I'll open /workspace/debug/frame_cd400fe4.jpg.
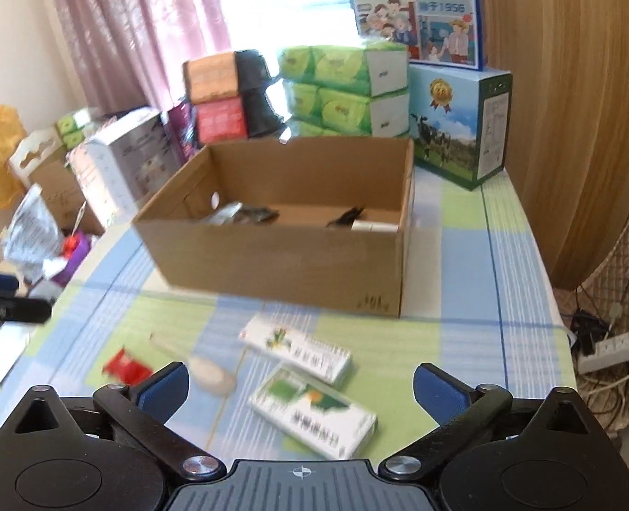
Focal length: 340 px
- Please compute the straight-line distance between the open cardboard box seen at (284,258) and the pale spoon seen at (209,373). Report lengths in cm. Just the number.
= 15.1
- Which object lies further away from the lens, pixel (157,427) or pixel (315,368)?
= pixel (315,368)
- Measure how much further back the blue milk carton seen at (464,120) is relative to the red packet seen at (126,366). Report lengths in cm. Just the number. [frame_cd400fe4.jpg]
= 12.7
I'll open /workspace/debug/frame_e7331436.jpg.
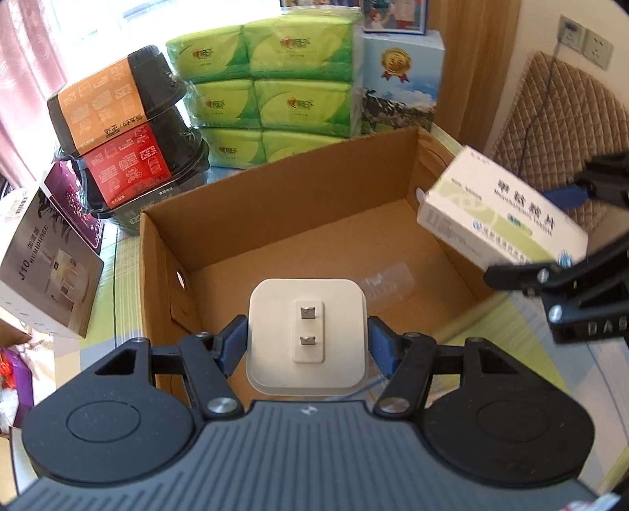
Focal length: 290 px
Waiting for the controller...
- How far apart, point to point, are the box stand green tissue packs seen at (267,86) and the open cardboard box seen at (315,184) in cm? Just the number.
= 14.9
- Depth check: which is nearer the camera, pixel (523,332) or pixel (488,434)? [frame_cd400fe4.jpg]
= pixel (488,434)
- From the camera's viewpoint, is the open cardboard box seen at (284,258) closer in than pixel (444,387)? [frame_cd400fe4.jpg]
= No
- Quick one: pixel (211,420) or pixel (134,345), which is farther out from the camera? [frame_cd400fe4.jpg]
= pixel (134,345)
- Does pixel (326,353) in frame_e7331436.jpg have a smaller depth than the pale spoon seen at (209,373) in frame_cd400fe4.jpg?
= Yes
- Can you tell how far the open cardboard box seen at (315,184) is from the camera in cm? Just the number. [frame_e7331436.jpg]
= 33.3
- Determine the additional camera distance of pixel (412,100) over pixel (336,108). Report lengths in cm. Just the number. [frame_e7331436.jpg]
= 6.7
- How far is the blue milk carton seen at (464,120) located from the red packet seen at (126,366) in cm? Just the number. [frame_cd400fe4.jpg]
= 60.3
